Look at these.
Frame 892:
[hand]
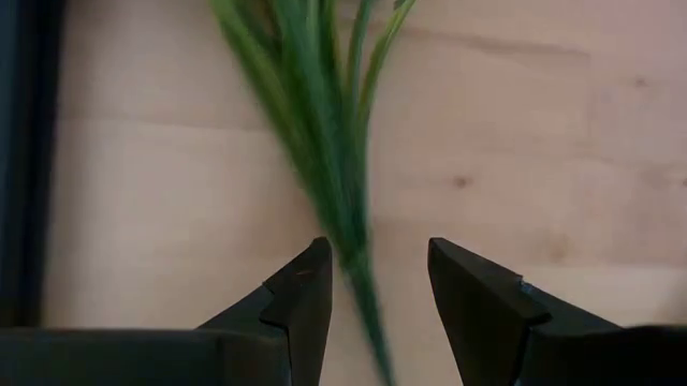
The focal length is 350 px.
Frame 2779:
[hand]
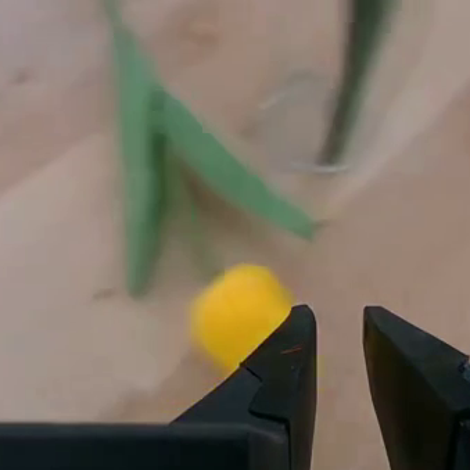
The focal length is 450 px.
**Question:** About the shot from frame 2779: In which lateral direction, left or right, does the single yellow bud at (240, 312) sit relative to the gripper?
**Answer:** Left.

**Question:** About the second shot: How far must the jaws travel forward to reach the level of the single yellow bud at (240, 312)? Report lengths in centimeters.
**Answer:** About 2.8 cm.

